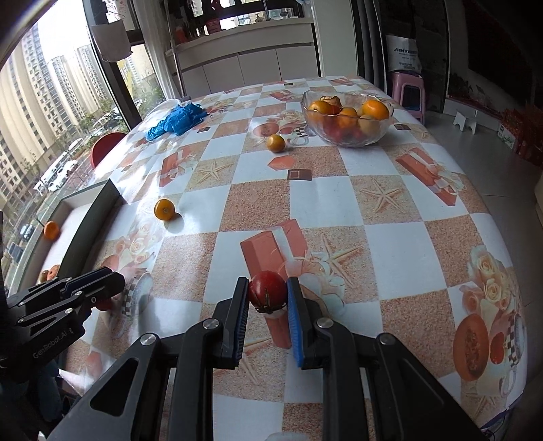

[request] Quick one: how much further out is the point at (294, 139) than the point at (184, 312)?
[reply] The offset in depth of the point at (294, 139) relative to the point at (184, 312) is 0.123 meters.
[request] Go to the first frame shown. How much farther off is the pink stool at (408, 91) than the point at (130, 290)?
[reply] The pink stool at (408, 91) is farther from the camera than the point at (130, 290) by 0.887 meters.
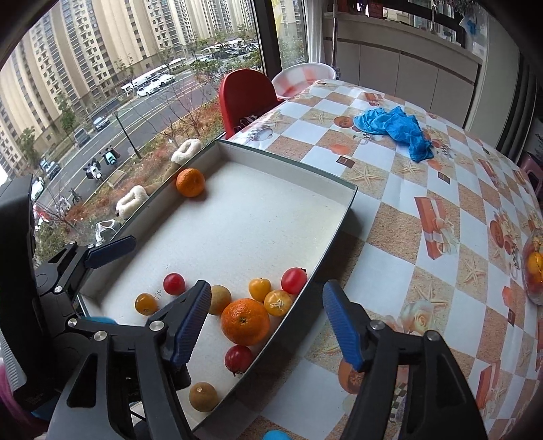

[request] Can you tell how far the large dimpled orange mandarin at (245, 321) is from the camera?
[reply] Relative to the camera, the large dimpled orange mandarin at (245, 321) sits at a depth of 0.144 meters.
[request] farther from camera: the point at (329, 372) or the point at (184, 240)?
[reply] Comparing the point at (329, 372) with the point at (184, 240), the object at greater depth is the point at (184, 240).
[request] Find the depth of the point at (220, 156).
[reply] The image puts the point at (220, 156) at a depth of 0.293 meters.
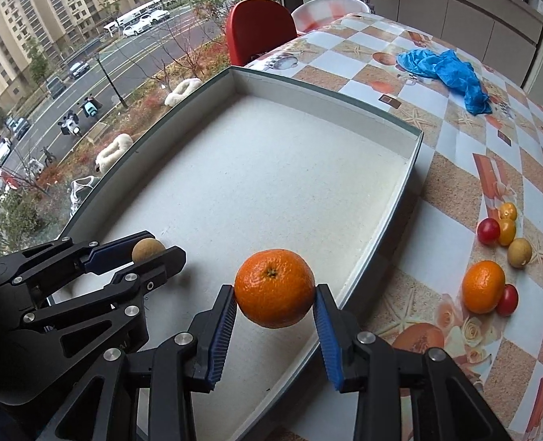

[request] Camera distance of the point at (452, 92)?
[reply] The point at (452, 92) lies at roughly 0.245 meters from the camera.
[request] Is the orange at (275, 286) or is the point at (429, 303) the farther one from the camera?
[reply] From the camera's viewpoint, the farther of the orange at (275, 286) and the point at (429, 303) is the point at (429, 303).
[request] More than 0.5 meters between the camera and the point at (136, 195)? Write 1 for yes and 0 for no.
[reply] 0
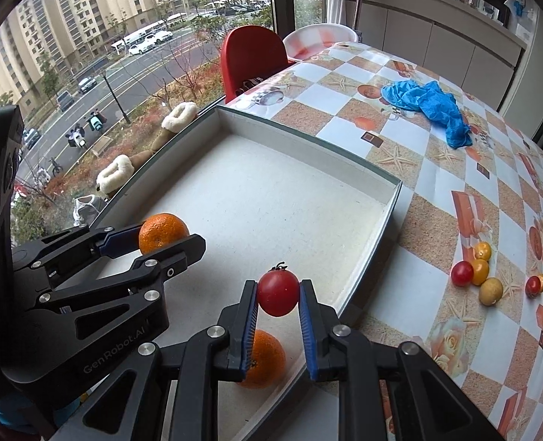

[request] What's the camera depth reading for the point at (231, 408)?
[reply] The depth of the point at (231, 408) is 0.121 meters.
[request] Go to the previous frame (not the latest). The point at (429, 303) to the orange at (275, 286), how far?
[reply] A straight line from the point at (429, 303) to the orange at (275, 286) would be 0.118 meters long.
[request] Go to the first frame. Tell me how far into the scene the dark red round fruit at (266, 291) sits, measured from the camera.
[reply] The dark red round fruit at (266, 291) has a depth from the camera of 0.105 meters.
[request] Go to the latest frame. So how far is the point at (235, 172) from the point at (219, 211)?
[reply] From the point at (235, 172) to the point at (219, 211) it is 0.046 meters.
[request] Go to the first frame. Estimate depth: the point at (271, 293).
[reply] Seen from the camera, the point at (271, 293) lies at a depth of 0.105 meters.
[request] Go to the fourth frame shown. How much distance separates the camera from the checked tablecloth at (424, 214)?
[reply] From where the picture was taken, the checked tablecloth at (424, 214) is about 0.188 meters away.
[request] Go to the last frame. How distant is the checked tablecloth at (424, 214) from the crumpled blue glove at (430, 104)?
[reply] The Euclidean distance from the crumpled blue glove at (430, 104) to the checked tablecloth at (424, 214) measures 0.200 meters.
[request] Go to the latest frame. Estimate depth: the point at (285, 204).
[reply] The point at (285, 204) sits 0.201 meters from the camera.
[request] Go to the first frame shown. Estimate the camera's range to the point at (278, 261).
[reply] As far as I can tell, the point at (278, 261) is 0.158 meters from the camera.
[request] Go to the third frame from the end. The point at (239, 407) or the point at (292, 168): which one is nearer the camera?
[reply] In the depth comparison of the point at (239, 407) and the point at (292, 168), the closer one is the point at (239, 407).
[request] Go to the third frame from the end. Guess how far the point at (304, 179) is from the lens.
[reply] In camera coordinates, the point at (304, 179) has a depth of 0.233 meters.
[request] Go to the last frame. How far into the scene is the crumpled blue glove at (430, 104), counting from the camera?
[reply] The distance between the lens and the crumpled blue glove at (430, 104) is 0.250 meters.
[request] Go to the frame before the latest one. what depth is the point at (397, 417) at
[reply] From where the picture was taken, the point at (397, 417) is about 0.040 meters away.
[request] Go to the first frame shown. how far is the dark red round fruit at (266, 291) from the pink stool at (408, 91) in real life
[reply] The dark red round fruit at (266, 291) lies at a distance from the pink stool at (408, 91) of about 1.815 meters.
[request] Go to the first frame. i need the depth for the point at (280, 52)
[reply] Seen from the camera, the point at (280, 52) lies at a depth of 1.097 meters.
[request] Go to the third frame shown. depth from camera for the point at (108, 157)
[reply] The camera sees the point at (108, 157) at a depth of 0.656 meters.
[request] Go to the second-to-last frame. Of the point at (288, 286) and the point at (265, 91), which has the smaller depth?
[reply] The point at (288, 286) and the point at (265, 91) differ in depth, and the closer of them is the point at (288, 286).
